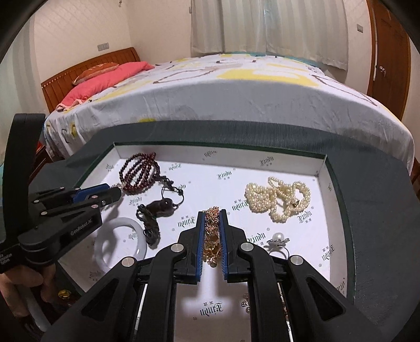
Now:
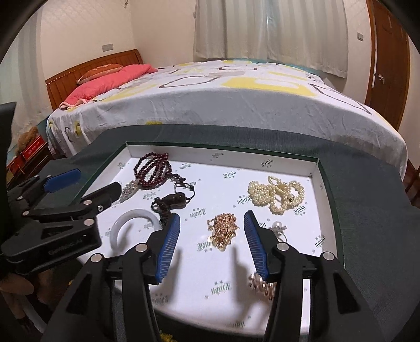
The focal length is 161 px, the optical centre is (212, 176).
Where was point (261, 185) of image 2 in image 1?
[260, 187]
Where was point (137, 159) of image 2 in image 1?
[124, 161]
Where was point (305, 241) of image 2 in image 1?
[310, 254]
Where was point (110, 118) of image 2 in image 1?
[104, 118]
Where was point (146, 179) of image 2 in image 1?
[132, 183]
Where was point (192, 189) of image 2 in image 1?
[181, 194]
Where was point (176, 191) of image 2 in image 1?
[163, 196]
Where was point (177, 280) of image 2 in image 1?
hidden
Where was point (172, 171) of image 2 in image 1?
[161, 173]
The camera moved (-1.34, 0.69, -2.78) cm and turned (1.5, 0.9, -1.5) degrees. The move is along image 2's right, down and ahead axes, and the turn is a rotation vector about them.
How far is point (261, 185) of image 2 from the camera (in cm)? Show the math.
Same point in image 1: (260, 187)
Lens distortion: small
Without the rotation = (260, 187) rotated by (-1.5, -0.9, 1.5) degrees = (257, 192)
Parallax in y = 192 - 185 = 7 px, too small to triangulate
Estimated depth ~ 20.2 cm
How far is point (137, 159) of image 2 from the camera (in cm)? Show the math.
Same point in image 1: (124, 161)
Lens distortion: too large to triangulate
Estimated depth ~ 27.9 cm
